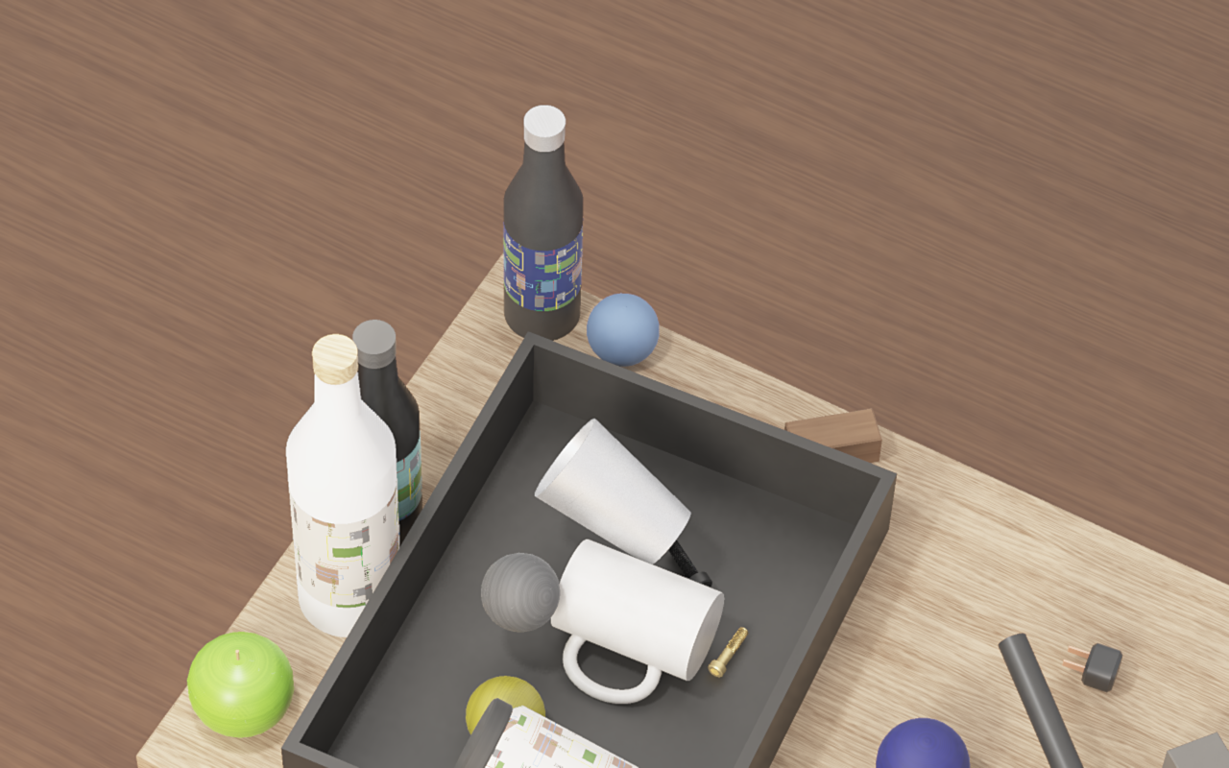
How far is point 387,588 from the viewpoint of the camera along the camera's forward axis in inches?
106.45

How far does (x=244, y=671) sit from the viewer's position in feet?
8.753

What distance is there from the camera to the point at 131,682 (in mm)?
3829

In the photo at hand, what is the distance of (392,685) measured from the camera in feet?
8.991

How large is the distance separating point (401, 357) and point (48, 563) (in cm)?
44.7

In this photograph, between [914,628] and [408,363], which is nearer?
[914,628]

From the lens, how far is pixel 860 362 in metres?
4.086

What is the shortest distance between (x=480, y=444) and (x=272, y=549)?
1169 millimetres

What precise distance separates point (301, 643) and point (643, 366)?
1.175 ft

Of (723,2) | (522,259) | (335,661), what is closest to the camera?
(335,661)

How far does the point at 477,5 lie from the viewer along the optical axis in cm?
437.3

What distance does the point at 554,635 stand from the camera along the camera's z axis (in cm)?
276.9

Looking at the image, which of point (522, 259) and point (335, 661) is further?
point (522, 259)

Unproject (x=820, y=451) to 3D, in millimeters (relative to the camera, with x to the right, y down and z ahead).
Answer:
(152, 50, 2783)

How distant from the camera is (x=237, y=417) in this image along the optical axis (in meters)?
4.024

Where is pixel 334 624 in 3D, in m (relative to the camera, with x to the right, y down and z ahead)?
(-0.204, 0.175, 2.755)

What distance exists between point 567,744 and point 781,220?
1.662m
